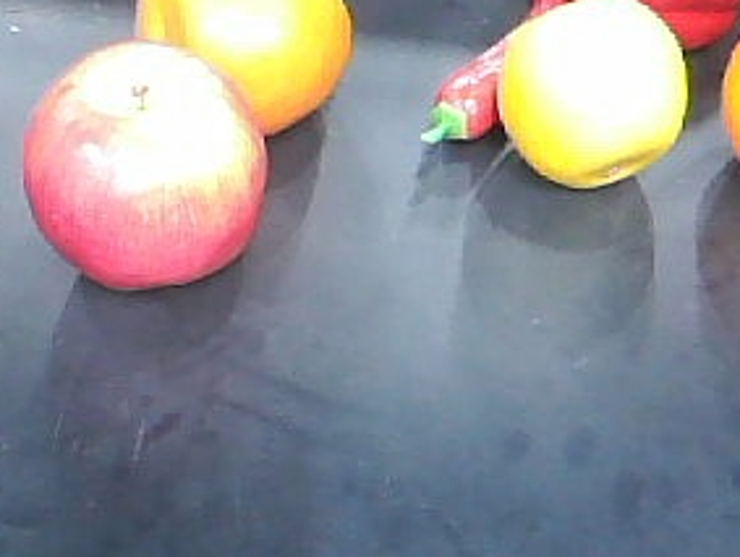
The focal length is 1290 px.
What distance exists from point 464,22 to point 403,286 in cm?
19.1

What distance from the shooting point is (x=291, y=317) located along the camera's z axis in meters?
0.542

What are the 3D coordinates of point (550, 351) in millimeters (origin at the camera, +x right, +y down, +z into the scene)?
(75, 31, 539)

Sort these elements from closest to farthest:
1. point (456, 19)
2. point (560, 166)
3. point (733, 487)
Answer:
point (733, 487)
point (560, 166)
point (456, 19)

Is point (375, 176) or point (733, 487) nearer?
point (733, 487)

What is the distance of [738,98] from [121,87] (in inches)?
10.43

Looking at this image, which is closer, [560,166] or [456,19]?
[560,166]

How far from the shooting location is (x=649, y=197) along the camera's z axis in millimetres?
610

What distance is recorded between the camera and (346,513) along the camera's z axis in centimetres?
47.6

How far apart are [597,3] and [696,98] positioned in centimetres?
10.6

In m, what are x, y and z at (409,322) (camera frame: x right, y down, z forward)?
(0.016, 0.019, 0.545)

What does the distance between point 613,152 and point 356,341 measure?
13.6 cm

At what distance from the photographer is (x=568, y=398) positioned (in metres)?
0.522

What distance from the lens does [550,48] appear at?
55.6 cm

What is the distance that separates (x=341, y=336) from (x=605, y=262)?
127 millimetres

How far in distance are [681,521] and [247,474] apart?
16.4 centimetres

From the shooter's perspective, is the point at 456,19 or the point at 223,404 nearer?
the point at 223,404

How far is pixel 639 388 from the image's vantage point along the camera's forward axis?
0.529m

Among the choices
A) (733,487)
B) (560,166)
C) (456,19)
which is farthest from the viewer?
(456,19)

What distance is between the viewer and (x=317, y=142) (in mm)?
617

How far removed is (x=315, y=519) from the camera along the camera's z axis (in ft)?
1.553

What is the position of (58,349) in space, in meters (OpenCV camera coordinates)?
(-0.124, 0.029, 0.521)

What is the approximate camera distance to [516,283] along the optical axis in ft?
1.854
